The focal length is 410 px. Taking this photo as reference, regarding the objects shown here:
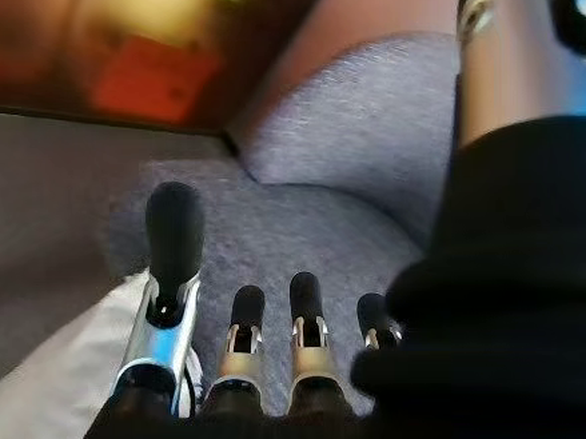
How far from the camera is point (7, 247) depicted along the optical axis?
27.09 inches

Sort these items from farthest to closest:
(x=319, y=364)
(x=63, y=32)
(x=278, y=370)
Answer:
(x=63, y=32) > (x=278, y=370) > (x=319, y=364)

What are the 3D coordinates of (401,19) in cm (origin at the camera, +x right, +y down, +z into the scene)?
(26.3, -49.0, 99.2)

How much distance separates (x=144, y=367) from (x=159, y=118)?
1.132 meters

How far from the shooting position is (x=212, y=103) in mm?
1207

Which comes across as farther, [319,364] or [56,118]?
[56,118]

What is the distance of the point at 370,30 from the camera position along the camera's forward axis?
1035 millimetres

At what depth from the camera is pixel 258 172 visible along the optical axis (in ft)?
1.945

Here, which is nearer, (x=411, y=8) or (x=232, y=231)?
(x=232, y=231)

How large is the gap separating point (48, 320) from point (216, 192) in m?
0.385

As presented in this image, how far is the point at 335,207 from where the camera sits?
27.40 inches

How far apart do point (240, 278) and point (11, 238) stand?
0.507 m

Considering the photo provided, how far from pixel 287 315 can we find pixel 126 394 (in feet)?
1.175

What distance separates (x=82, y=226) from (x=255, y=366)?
797mm

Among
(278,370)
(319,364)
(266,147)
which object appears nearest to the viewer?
(319,364)

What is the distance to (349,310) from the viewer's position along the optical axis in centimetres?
51.5

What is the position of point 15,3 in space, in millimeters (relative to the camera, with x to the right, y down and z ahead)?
(-511, -398, 717)

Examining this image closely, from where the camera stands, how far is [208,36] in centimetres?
101.4

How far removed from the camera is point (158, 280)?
10.2cm

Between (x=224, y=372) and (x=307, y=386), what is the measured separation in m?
0.025

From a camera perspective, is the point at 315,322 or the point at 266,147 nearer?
the point at 315,322

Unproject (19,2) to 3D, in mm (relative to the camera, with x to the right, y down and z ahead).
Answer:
(-504, -401, 718)

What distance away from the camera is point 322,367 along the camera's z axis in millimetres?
118
